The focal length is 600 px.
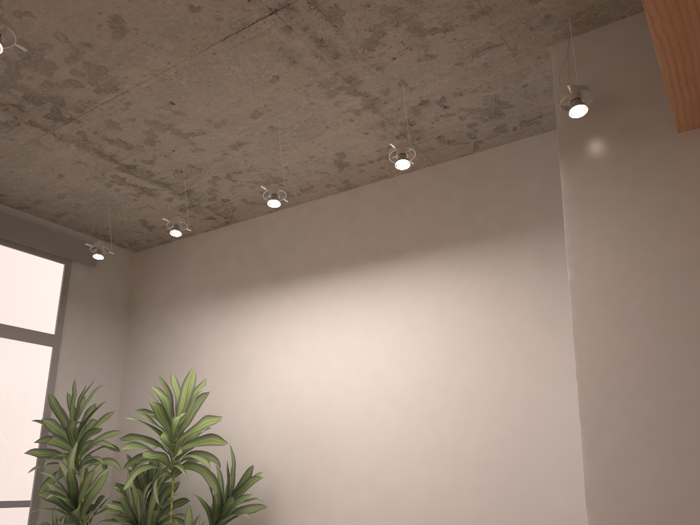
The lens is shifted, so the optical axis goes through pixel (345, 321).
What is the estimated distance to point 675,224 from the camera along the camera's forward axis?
2.31m

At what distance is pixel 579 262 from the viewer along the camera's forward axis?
8.16 feet

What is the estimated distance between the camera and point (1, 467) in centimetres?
433

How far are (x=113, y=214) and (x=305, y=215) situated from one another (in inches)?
61.0

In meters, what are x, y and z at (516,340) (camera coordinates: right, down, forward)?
(0.94, 0.11, 3.31)

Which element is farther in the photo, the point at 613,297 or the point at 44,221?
the point at 44,221

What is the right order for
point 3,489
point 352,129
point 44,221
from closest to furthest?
point 352,129
point 3,489
point 44,221

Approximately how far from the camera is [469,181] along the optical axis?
369cm

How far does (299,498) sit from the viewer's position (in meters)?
3.90

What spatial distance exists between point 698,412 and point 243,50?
97.0 inches

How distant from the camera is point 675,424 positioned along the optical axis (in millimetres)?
2167

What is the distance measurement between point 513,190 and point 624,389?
1.60 m

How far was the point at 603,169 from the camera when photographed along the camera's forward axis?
8.25 ft

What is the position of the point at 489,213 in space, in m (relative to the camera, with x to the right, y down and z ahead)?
(0.85, -0.64, 3.57)

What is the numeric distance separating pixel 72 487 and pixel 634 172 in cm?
363

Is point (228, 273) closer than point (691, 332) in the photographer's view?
No

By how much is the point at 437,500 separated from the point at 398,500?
0.25 m

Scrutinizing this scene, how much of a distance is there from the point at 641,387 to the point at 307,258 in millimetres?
2566

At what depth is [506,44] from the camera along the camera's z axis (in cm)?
277

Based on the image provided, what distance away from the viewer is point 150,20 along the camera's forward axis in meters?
2.67

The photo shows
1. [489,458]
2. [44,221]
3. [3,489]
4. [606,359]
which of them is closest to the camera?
[606,359]

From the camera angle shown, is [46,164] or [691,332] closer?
[691,332]

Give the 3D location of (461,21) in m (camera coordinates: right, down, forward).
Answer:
(0.51, -1.31, 2.64)
